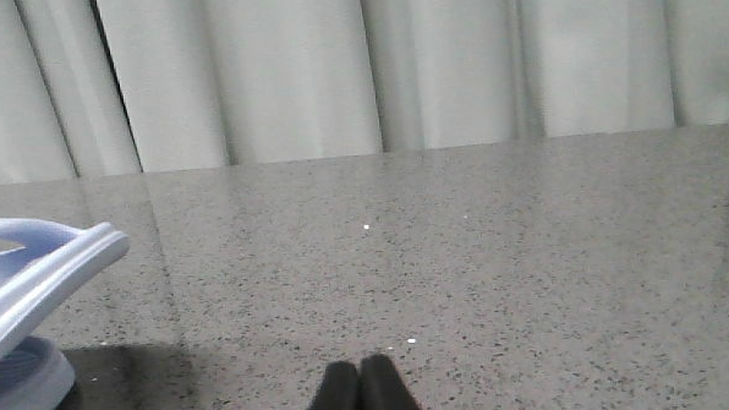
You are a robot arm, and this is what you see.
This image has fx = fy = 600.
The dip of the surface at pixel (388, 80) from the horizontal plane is 89°.
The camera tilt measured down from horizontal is 19°.
